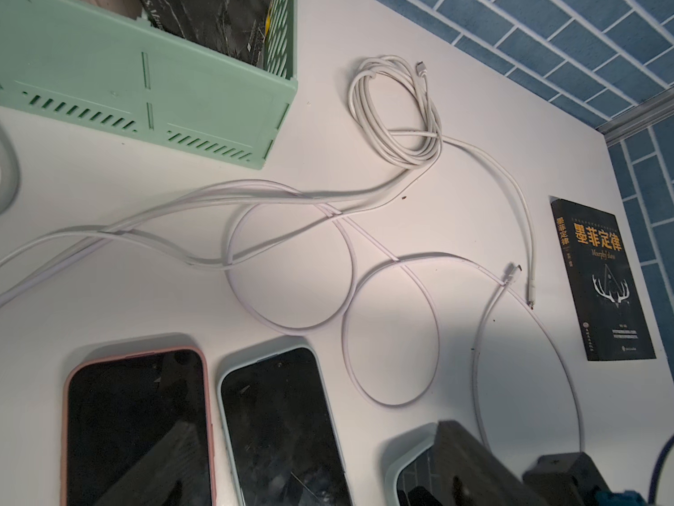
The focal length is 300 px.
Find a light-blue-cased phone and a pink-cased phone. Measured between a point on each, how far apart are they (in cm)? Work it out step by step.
Light-blue-cased phone: pixel (282, 424), depth ≈ 20.2 cm
Pink-cased phone: pixel (138, 430), depth ≈ 17.0 cm
Gap in the image plane ≈ 7.9 cm
Depth gap = 20.2 - 17.0 = 3.2 cm
Distance = sqrt(gap in the image plane^2 + depth gap^2) = sqrt(7.9^2 + 3.2^2) = 8.5 cm
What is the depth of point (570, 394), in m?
0.35
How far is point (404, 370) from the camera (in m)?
0.26
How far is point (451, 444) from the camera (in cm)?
8.3
